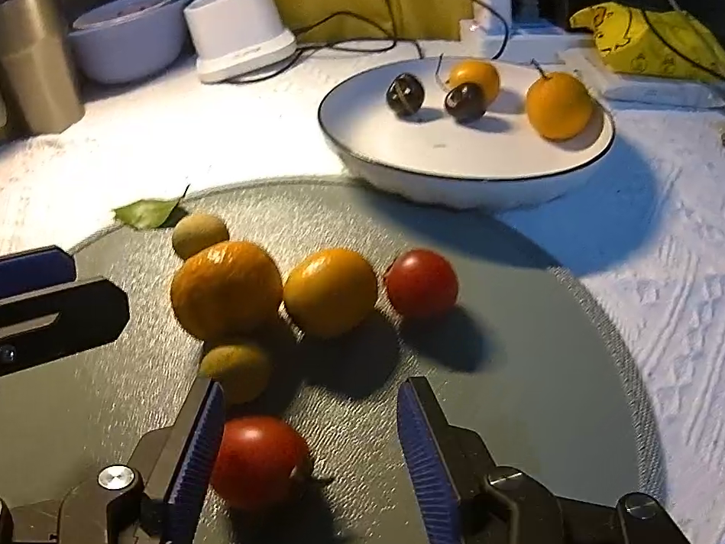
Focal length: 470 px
Question: check: width of the red cherry tomato at (420, 284) < 1cm?
(a) No (b) Yes
Answer: (a) No

Question: Let me know the depth of the red cherry tomato at (420, 284).
(a) 16.6cm (b) 35.8cm (c) 77.3cm
Answer: (a) 16.6cm

Question: The red cherry tomato at (420, 284) from the green leaf at (144, 215), distance?
(a) 5.4cm (b) 9.7cm (c) 17.5cm (d) 3.0cm
Answer: (c) 17.5cm

